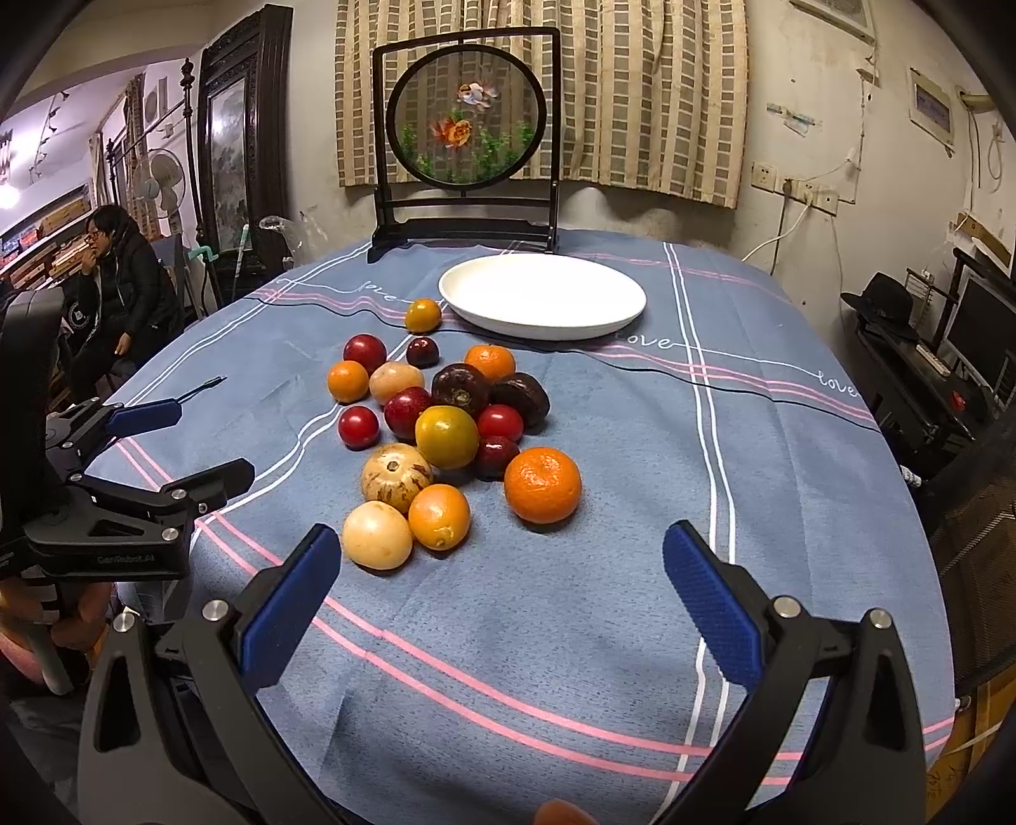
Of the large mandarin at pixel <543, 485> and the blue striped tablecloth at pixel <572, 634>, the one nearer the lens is the blue striped tablecloth.
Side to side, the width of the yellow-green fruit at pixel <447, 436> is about 4.0 cm.
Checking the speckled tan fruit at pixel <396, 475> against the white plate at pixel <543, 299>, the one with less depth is the speckled tan fruit.
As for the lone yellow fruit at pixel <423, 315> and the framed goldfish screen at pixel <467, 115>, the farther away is the framed goldfish screen.
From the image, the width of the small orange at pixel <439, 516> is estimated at 3.5 cm.
